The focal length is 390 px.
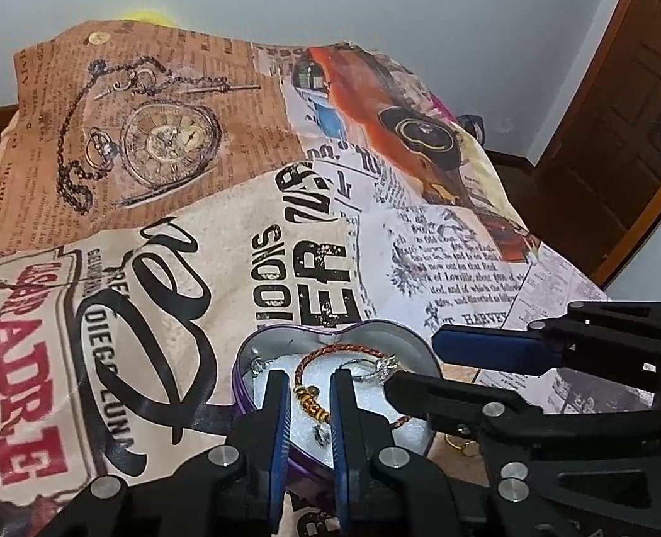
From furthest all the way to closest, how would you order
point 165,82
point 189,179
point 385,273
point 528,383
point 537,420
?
1. point 165,82
2. point 189,179
3. point 385,273
4. point 528,383
5. point 537,420

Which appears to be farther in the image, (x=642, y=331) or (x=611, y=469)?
(x=642, y=331)

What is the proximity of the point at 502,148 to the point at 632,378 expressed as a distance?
2.173 meters

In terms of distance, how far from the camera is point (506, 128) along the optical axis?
1863 millimetres

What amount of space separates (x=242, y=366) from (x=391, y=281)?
142 mm

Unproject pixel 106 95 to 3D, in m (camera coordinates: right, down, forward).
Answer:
(-0.278, -0.221, 0.391)

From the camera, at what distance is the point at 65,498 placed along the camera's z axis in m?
0.123

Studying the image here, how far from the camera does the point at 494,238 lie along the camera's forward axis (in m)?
0.347

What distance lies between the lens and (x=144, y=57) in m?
0.429

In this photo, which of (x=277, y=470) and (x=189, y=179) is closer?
(x=277, y=470)

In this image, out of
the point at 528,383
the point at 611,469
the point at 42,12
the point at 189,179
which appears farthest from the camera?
the point at 42,12

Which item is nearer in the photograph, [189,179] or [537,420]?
[537,420]

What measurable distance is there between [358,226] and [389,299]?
6.2cm

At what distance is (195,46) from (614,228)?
6.168 feet

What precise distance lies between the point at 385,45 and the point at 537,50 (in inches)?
33.76

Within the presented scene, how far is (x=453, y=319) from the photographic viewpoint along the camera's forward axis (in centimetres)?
26.1

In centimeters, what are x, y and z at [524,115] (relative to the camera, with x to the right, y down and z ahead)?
(106.3, -84.3, 181.3)

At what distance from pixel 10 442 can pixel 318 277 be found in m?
0.213

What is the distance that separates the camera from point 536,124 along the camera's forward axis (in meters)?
1.890

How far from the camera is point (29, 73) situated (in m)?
0.368

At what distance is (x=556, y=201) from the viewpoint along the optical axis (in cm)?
185.8

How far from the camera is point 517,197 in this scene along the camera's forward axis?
5.964 feet

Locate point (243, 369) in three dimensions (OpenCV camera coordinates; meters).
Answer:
(-0.039, 0.045, 0.167)
